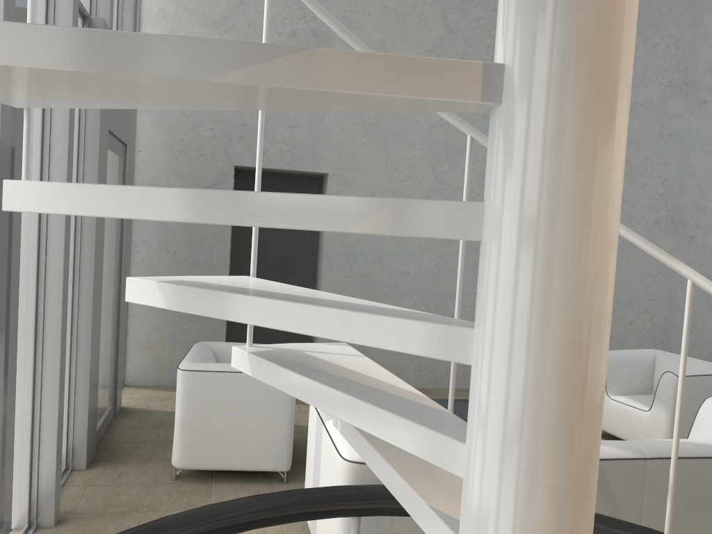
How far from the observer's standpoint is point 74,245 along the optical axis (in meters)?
3.64

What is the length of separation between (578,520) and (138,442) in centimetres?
394

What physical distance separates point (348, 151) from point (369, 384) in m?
4.80

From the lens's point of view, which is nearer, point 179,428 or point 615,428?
point 179,428

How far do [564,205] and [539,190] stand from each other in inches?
1.5

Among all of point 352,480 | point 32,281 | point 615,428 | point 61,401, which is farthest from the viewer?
point 615,428

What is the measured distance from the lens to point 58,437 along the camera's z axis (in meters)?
3.03

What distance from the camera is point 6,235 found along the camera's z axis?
85.1 inches

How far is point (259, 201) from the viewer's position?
1.04 metres

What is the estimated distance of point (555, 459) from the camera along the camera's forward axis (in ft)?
2.83

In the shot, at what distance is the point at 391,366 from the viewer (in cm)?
623

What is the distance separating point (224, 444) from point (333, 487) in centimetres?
178

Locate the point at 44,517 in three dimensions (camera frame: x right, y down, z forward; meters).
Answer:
(-1.53, 1.23, 3.03)

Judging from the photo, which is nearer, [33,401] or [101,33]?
[101,33]

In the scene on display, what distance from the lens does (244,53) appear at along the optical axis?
2.85ft

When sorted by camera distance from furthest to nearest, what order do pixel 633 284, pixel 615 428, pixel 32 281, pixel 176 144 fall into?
pixel 633 284 > pixel 176 144 > pixel 615 428 > pixel 32 281

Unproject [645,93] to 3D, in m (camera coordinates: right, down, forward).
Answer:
(3.11, -1.87, 6.63)

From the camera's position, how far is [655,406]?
4466 millimetres

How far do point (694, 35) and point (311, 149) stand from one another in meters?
4.42

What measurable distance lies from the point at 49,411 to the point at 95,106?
2.36m

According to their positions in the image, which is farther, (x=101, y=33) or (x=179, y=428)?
(x=179, y=428)

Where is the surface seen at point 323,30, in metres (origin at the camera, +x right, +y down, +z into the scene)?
(-0.31, -2.24, 5.86)

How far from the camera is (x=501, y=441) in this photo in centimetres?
89
